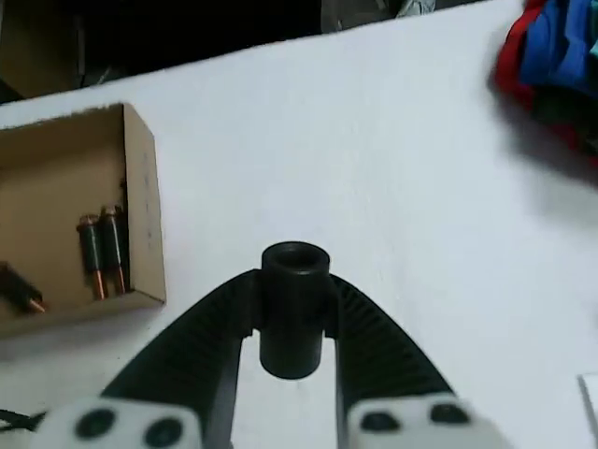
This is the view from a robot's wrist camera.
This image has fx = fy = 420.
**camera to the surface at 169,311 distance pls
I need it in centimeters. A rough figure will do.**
Around 33 centimetres.

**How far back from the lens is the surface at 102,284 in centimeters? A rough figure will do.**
34 centimetres.

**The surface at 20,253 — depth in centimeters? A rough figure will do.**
36 centimetres or so.

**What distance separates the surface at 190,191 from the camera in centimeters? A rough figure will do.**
It's 37 centimetres away.

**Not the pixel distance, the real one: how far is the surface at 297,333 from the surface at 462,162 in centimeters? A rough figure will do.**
Somewhere around 28 centimetres.

